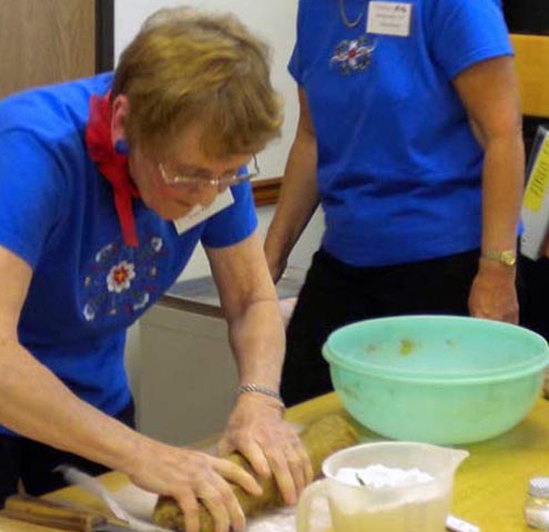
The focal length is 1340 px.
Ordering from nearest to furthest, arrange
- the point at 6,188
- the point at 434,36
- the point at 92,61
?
1. the point at 6,188
2. the point at 434,36
3. the point at 92,61

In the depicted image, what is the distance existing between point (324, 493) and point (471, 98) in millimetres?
1070

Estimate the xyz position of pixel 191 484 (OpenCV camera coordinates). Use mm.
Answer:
(-89, 234, 1449)

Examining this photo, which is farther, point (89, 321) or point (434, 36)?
point (434, 36)

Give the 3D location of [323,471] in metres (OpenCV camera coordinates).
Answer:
(0.05, 0.22, 1.45)

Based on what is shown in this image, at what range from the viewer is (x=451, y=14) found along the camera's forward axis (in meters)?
2.23

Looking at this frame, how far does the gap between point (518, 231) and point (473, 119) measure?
23 cm

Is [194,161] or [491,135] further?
[491,135]

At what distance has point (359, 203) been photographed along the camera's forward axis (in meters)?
2.35

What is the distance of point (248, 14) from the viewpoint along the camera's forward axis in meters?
3.54

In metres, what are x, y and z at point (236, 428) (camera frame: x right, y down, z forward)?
(-0.05, 0.20, 1.64)

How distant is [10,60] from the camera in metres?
3.01

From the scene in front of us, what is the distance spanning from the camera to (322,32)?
238cm

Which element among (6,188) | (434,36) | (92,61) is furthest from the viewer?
(92,61)

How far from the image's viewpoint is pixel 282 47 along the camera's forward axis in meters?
3.66

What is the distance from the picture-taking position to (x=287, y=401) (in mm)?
2371

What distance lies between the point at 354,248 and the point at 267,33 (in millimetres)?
1386

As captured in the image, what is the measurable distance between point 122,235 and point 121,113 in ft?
0.58

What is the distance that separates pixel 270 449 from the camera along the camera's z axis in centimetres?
156

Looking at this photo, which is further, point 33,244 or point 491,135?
point 491,135

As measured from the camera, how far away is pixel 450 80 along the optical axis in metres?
2.28

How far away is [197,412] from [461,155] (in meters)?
1.21

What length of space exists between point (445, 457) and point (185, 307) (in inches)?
74.3
